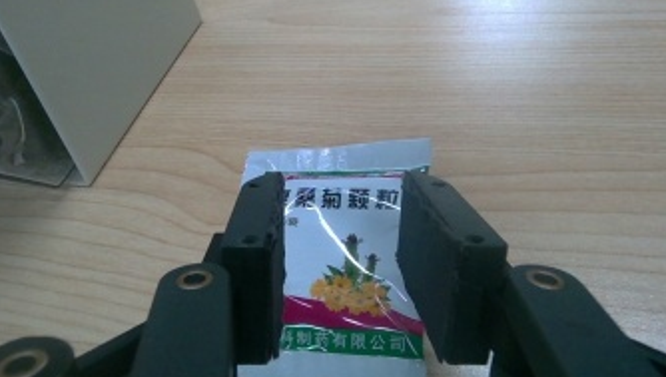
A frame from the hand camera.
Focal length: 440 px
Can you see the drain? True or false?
False.
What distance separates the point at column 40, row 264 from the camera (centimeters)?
16.2
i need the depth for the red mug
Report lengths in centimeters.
Red mug not visible.
